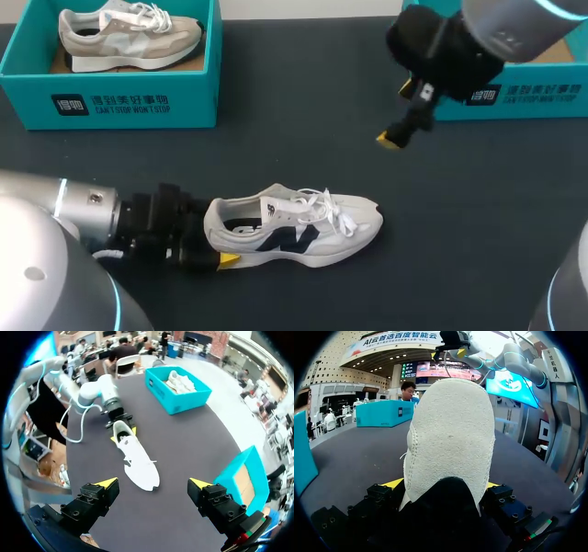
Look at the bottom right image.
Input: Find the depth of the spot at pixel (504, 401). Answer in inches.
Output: 121.3 inches
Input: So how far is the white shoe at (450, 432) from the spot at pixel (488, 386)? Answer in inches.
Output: 64.8 inches
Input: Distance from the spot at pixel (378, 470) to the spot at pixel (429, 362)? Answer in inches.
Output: 260.7 inches
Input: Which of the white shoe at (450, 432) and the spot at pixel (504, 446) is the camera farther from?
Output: the spot at pixel (504, 446)
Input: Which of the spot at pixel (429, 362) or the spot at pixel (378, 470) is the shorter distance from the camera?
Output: the spot at pixel (378, 470)
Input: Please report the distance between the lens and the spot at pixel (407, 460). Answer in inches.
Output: 2.4 inches
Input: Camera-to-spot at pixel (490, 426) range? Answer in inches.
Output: 2.1 inches
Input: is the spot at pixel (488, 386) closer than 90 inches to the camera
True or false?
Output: true
